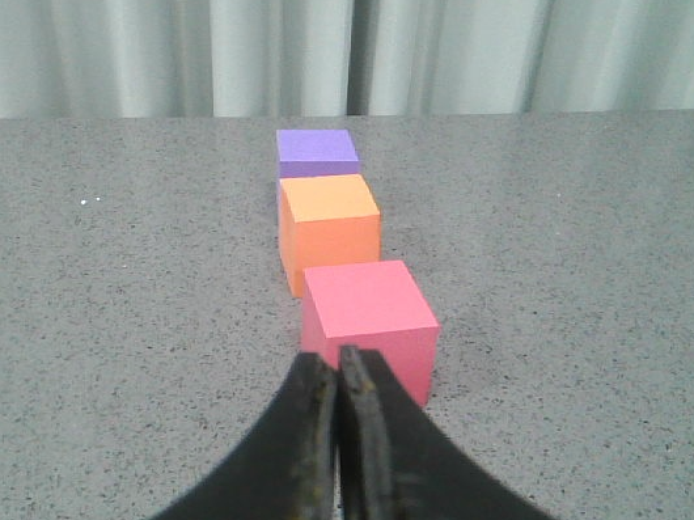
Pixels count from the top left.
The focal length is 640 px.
Prompt: Compare the depth of pixel <455, 248> and pixel <109, 96>. Which is farther?
(A) pixel <109, 96>
(B) pixel <455, 248>
Response: (A)

Prompt: please estimate depth for pixel <245, 64>
(A) 0.374 m
(B) 0.675 m
Response: (B)

Prompt: How far does pixel <41, 216> lie from the point of view of this shot?
(A) 0.311 m
(B) 0.193 m
(C) 0.501 m
(D) 0.807 m
Response: (C)

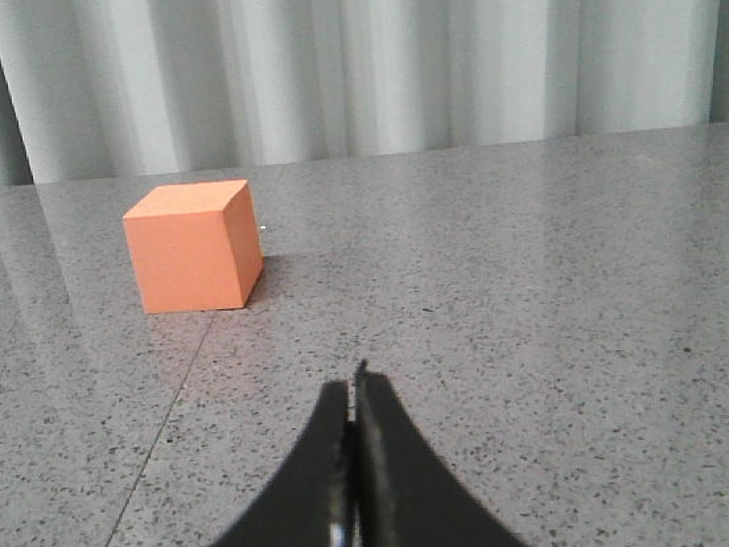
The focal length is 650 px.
Prompt: Compare the depth of pixel <293, 383> and pixel <243, 308>. Which is farther?
(A) pixel <243, 308>
(B) pixel <293, 383>
Response: (A)

Prompt: please estimate depth for pixel <649, 284>
(A) 0.367 m
(B) 0.179 m
(C) 0.256 m
Response: (A)

Prompt: How far does pixel <151, 427> lie from the point of view of this shot?
(A) 0.285 m
(B) 0.134 m
Response: (A)

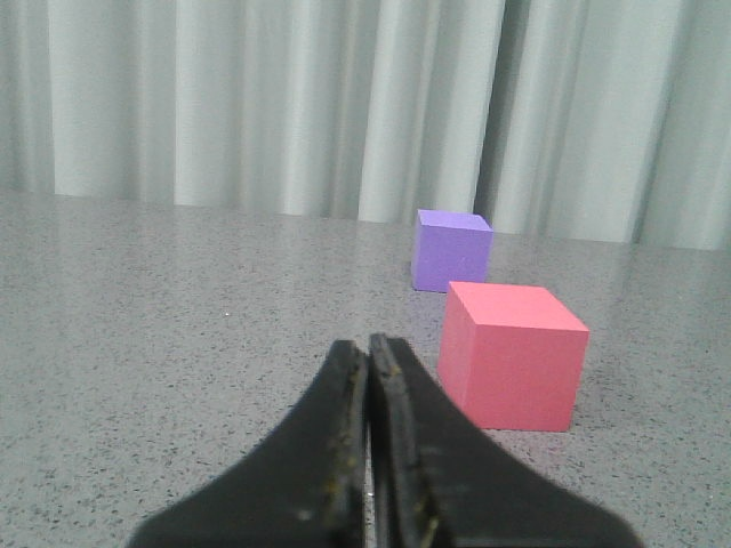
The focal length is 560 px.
Prompt: Compare the depth of pixel <187, 107> and pixel <335, 485>. Which is farther?
(A) pixel <335, 485>
(B) pixel <187, 107>
Response: (B)

Prompt: please estimate depth for pixel <621, 74>
(A) 0.316 m
(B) 0.146 m
(C) 0.685 m
(D) 1.486 m
Response: (C)

Prompt: How far does pixel <30, 407> lie from the point of view of this shot?
(A) 0.280 m
(B) 0.585 m
Response: (A)

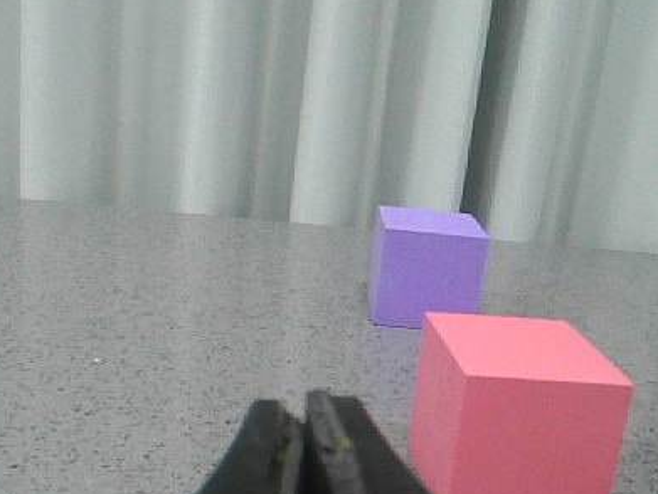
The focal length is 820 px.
Prompt: Compare the depth of pixel <460, 304> and pixel <603, 195>. Which is farther?
(A) pixel <603, 195>
(B) pixel <460, 304>
Response: (A)

Prompt: please estimate depth for pixel <392, 224>
(A) 1.019 m
(B) 2.151 m
(C) 0.483 m
Response: (C)

Prompt: How far does pixel <573, 51> lie from the point of view of this shot?
(A) 0.708 m
(B) 0.408 m
(C) 1.227 m
Response: (A)

